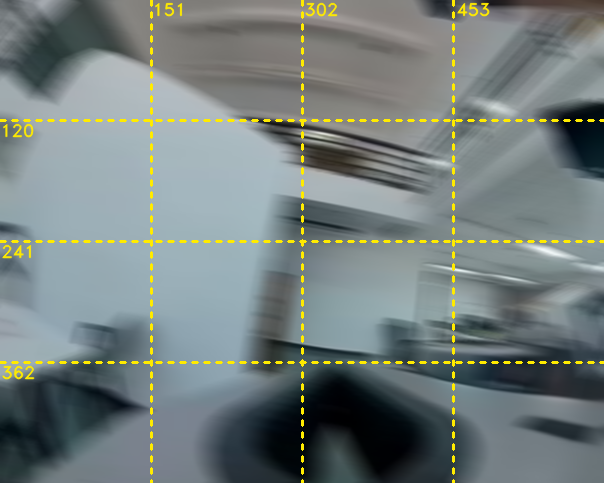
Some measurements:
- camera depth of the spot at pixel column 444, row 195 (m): 2.26
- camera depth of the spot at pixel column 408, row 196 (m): 2.90
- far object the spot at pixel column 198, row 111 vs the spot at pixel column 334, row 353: spot at pixel column 334, row 353
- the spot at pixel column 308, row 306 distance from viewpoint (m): 3.94
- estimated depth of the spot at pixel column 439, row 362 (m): 0.12
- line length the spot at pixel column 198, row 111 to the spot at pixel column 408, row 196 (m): 2.78
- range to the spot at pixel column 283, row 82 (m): 4.81
